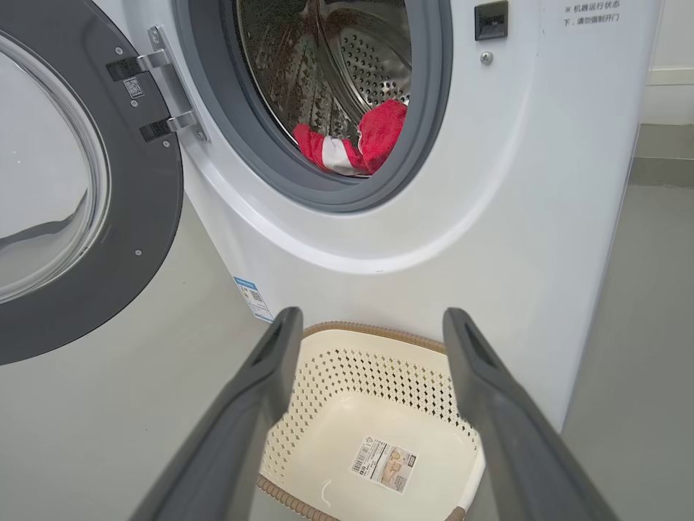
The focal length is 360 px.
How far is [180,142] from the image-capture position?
53.6 cm

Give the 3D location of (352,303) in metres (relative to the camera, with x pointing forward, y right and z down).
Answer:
(0.523, 0.007, 0.065)

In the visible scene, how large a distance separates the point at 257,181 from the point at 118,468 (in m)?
0.543

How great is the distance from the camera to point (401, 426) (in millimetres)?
521

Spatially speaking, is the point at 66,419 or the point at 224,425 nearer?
the point at 224,425

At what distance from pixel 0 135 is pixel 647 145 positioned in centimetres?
131.7

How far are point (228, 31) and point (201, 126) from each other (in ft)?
0.411

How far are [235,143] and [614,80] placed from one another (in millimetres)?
431

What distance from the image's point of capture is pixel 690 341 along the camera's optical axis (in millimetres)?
519

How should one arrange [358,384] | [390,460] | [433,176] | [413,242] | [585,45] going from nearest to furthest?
[585,45]
[433,176]
[413,242]
[390,460]
[358,384]

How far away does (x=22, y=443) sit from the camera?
2.228 ft

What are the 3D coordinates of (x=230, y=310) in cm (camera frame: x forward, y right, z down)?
(89.0, -29.2, 12.7)

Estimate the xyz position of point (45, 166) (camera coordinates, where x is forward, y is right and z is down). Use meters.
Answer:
(0.420, -0.348, -0.108)

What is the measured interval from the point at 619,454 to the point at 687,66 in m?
1.029

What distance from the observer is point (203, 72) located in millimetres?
461

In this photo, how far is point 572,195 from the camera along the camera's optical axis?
0.870 ft

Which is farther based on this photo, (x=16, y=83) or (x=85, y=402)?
(x=85, y=402)

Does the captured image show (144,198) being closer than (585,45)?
No

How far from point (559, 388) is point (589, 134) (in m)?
0.284

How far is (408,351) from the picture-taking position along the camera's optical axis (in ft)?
1.580

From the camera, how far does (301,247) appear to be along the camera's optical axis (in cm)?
53.7

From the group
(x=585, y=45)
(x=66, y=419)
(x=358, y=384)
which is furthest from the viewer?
(x=66, y=419)

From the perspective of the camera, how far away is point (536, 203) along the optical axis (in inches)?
11.21
